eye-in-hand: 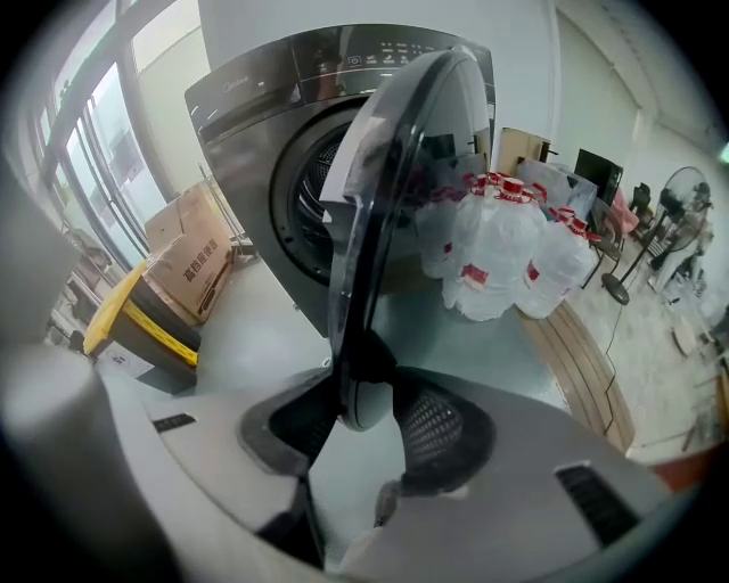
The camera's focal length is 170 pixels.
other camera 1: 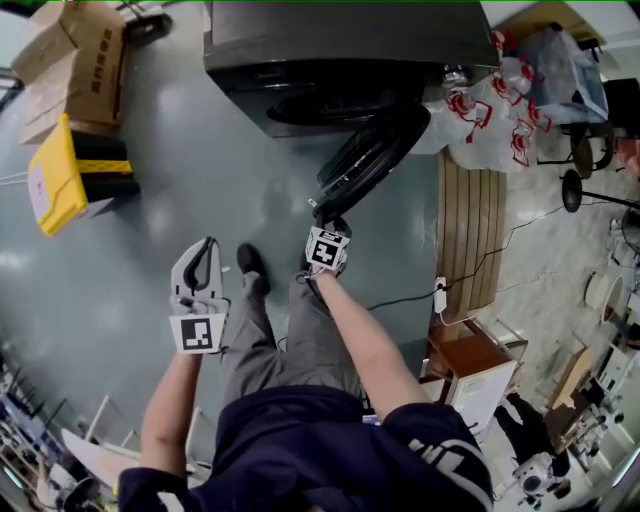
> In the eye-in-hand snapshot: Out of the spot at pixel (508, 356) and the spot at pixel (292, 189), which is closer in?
The spot at pixel (292, 189), by the look of it.
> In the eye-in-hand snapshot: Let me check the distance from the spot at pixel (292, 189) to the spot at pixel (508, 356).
They're about 89.9 cm apart.
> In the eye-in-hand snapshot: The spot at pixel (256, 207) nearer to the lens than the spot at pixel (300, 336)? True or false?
True.
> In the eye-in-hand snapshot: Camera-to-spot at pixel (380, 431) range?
It's about 46.5 cm away.
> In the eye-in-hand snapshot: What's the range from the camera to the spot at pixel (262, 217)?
Around 31.4 cm.
